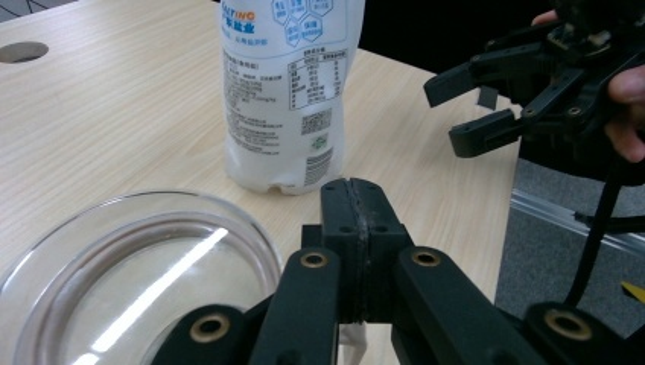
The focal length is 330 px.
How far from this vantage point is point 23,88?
0.313 meters

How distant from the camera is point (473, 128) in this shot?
0.212m

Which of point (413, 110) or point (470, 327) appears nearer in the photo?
point (470, 327)

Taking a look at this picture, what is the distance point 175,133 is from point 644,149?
1.172 feet

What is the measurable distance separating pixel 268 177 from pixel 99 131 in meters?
0.169

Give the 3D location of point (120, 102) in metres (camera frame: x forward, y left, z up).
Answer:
(0.315, 0.194, 0.077)

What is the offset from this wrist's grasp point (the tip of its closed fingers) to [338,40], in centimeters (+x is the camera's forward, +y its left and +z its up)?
(6.8, 0.1, 8.6)

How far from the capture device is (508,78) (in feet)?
0.858

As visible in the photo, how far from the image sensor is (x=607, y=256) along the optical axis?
3.526 ft

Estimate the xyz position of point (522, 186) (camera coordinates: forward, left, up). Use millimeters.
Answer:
(1249, -761, -13)

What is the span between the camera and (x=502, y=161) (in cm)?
31.8

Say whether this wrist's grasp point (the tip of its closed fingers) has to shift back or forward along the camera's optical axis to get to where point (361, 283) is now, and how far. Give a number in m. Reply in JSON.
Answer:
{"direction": "back", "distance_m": 0.031}

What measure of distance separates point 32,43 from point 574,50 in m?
0.517

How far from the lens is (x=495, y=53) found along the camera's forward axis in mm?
265

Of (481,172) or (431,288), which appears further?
(481,172)

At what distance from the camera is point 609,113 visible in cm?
20.8

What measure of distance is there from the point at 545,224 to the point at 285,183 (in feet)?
3.956

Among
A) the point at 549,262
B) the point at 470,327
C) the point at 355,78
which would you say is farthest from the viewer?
the point at 549,262

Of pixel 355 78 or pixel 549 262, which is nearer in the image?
pixel 355 78

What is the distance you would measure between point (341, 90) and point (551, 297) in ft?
3.492

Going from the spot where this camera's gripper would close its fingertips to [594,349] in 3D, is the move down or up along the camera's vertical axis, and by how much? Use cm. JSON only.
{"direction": "down", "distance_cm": 1.9}

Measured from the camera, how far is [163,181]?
0.842ft

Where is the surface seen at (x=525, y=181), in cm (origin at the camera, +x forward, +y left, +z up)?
(126.8, -78.4, 0.5)

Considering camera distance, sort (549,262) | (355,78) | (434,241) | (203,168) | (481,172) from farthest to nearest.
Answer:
(549,262)
(355,78)
(481,172)
(203,168)
(434,241)

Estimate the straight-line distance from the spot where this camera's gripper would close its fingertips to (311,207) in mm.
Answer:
143

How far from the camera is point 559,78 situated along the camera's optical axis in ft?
0.710

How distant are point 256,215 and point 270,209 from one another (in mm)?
11
